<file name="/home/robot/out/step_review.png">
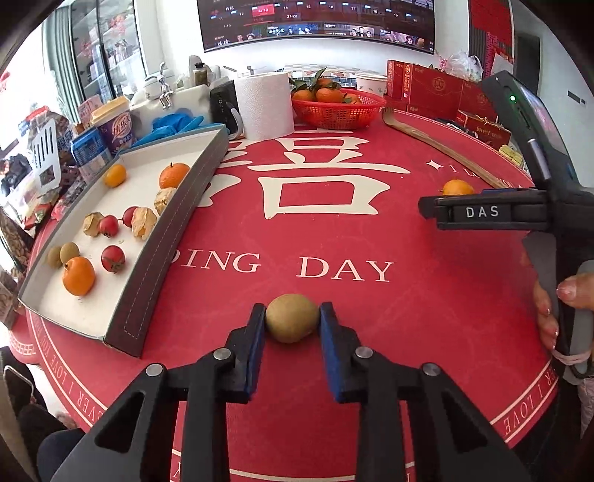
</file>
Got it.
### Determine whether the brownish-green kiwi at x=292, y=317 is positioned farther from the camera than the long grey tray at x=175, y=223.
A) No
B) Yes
A)

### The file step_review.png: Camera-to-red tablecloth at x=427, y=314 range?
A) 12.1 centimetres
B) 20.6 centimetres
A)

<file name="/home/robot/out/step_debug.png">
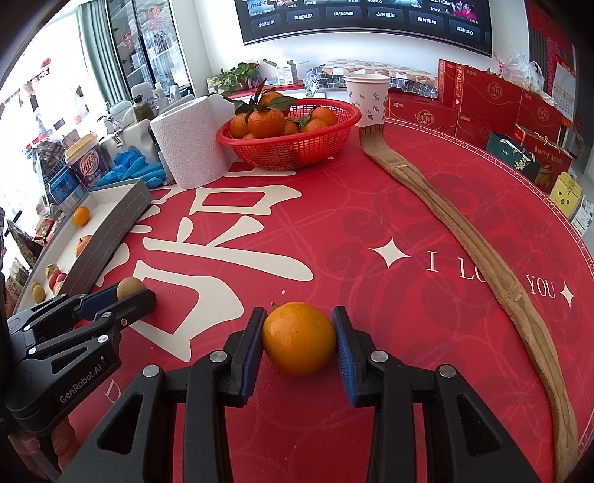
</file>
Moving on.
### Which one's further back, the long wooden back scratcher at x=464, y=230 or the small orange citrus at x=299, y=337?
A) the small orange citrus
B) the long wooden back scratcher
B)

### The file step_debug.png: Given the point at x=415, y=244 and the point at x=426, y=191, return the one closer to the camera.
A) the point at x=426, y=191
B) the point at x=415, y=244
B)

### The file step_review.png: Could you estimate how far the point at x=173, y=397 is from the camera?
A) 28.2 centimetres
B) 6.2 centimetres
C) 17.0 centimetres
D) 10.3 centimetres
B)

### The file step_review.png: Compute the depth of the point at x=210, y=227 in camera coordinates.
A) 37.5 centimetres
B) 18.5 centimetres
B)

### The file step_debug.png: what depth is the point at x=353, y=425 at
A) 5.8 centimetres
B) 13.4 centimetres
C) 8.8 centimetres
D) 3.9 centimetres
C)

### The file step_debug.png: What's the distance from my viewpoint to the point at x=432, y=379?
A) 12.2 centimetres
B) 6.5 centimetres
B)

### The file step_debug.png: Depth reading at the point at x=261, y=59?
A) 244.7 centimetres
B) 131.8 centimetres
B)

